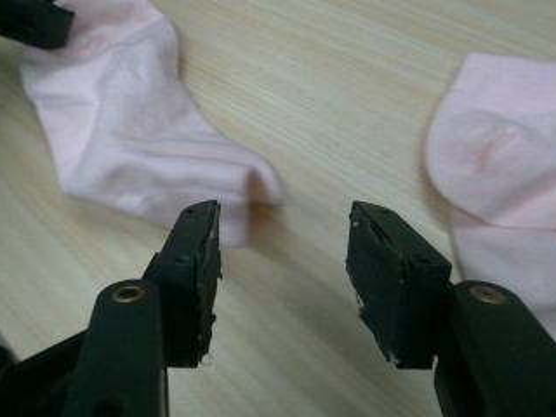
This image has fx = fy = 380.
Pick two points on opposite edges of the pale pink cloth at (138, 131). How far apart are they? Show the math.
True size ≈ 7.1 cm
Opposite edges: (61, 186), (189, 96)
Apparent size = √((189 − 61)² + (186 − 96)²) = 156 px
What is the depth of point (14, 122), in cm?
20.5
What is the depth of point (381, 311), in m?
0.08
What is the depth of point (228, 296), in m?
0.14
